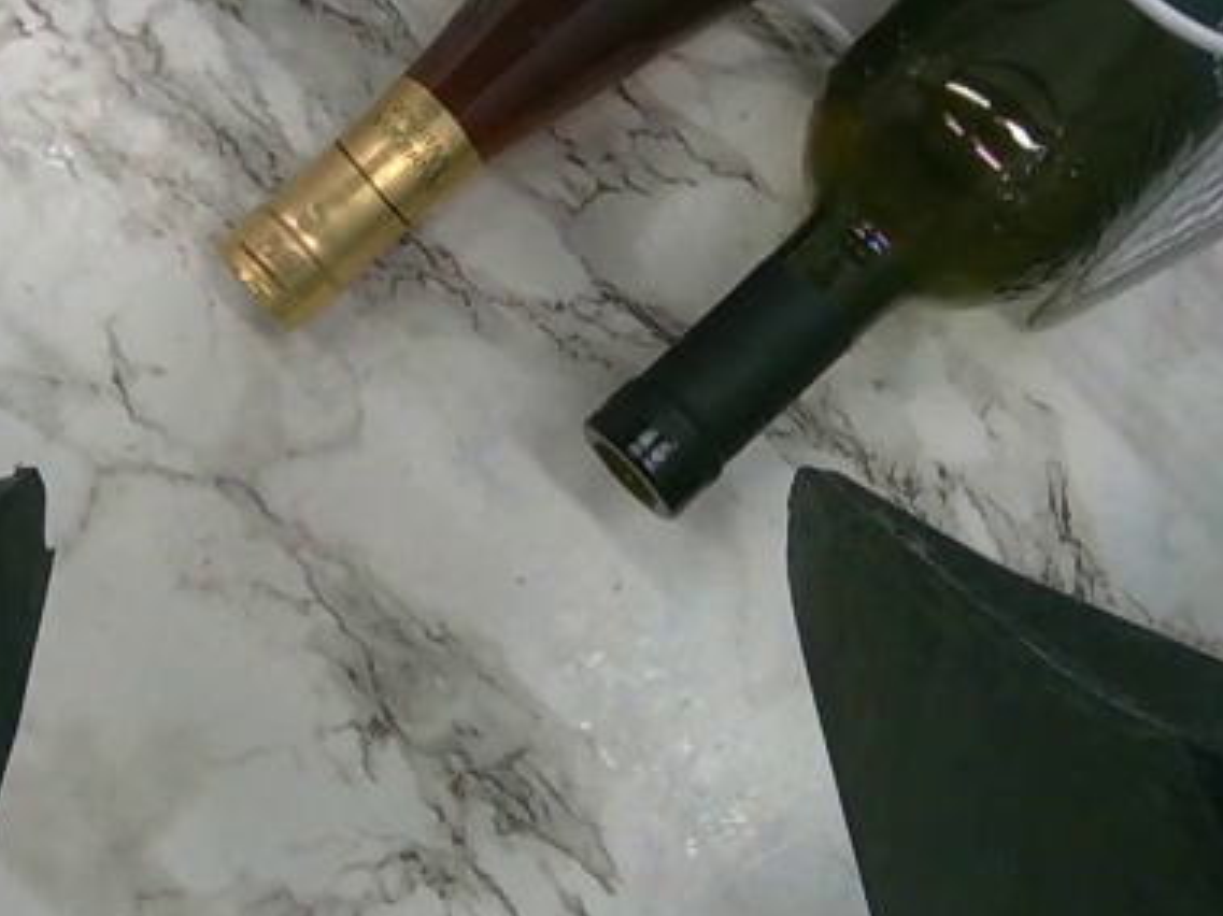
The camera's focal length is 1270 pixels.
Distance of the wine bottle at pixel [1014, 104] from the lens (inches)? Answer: I'd estimate 10.8 inches.
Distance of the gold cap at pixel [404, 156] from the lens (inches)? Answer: I'd estimate 11.7 inches.
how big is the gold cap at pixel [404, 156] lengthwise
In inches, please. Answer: Around 2.5 inches long.
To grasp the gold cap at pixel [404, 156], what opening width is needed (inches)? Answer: Just about 1.0 inches.
